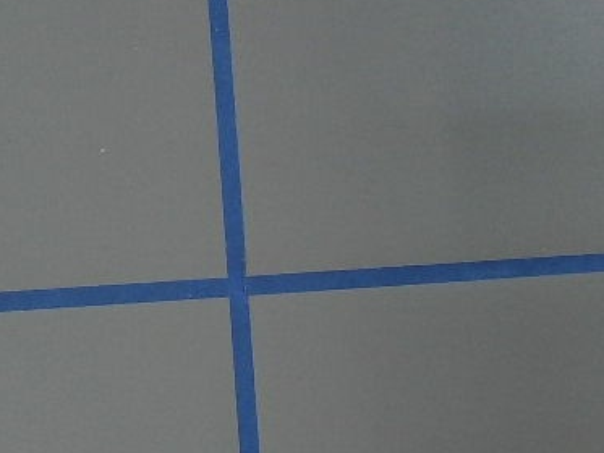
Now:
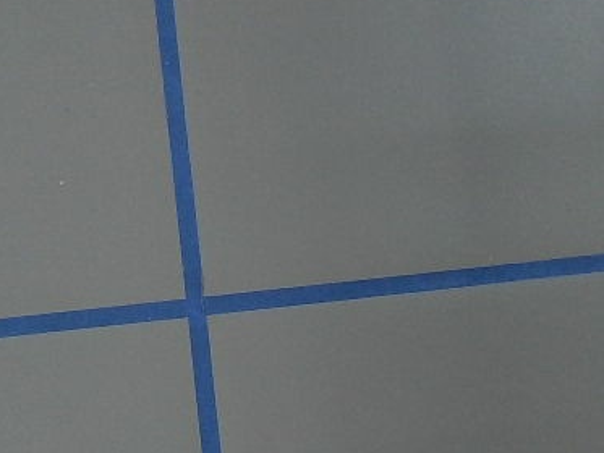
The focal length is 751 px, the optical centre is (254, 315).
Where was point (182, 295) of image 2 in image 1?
[223, 273]
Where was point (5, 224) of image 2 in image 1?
[42, 191]
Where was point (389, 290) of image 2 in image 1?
[438, 277]
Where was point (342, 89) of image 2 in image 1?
[398, 66]
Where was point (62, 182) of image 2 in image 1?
[103, 149]
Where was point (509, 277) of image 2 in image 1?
[562, 269]
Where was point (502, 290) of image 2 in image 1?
[555, 282]
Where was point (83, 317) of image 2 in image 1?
[120, 293]
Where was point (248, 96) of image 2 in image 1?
[300, 68]
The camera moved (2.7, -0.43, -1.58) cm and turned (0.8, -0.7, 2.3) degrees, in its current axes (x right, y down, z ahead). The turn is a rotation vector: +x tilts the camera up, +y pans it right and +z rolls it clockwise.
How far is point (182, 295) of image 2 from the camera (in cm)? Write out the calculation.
In image 1: (223, 273)
Lens distortion: small
Without the rotation = (223, 273) rotated by (-0.8, 0.7, -2.3) degrees = (231, 285)
Parallax in x = 231 - 182 = 49 px
Pixels from centre = 231 - 254 = -23 px
Depth = (focal length · move right - pixels from centre · move ahead) / parallax = (751 · 2.7 - (-23) · (-1.58)) / 49 = (2027.7 - 36.34) / 49 = 1991.36 / 49 = 40.6 cm
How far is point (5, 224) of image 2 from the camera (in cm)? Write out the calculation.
In image 1: (42, 191)
Lens distortion: small
Without the rotation = (42, 191) rotated by (-0.8, 0.7, -2.3) degrees = (48, 211)
Parallax in x = 48 - 5 = 43 px
Pixels from centre = 48 - 254 = -206 px
Depth = (focal length · move right - pixels from centre · move ahead) / parallax = (751 · 2.7 - (-206) · (-1.58)) / 43 = (2027.7 - 325.48) / 43 = 1702.22 / 43 = 39.6 cm
